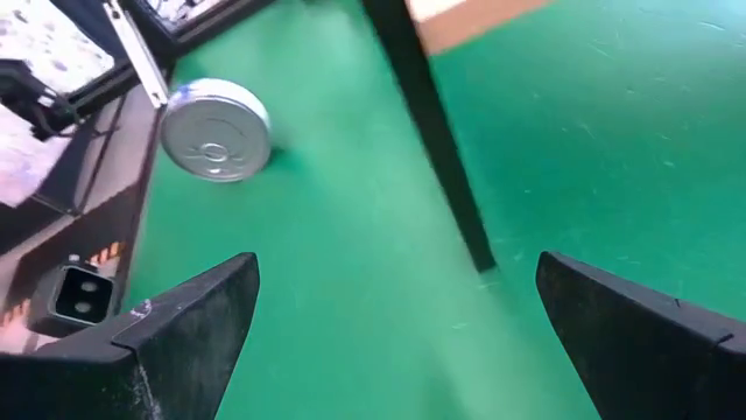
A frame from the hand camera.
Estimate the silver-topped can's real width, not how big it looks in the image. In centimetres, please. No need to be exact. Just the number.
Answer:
8
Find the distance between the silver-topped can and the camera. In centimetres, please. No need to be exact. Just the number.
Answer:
31
